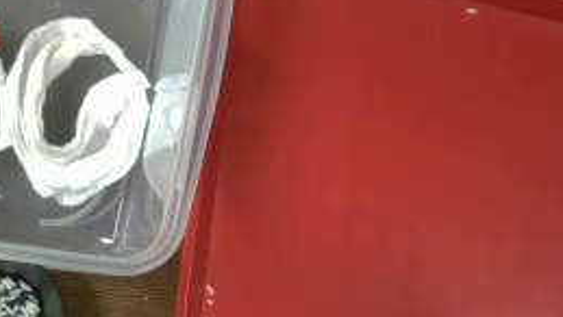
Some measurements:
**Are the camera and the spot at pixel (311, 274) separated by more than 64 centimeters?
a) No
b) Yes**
a

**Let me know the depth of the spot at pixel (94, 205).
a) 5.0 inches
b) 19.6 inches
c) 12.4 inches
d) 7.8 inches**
c

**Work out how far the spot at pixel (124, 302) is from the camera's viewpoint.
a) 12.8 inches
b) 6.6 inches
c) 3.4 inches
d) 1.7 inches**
a

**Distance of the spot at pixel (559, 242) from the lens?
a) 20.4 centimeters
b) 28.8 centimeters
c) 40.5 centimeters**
c

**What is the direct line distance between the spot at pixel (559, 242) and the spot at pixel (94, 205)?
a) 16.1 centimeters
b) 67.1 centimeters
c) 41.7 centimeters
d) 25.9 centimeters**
d

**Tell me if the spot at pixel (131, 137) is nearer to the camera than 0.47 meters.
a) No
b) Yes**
b

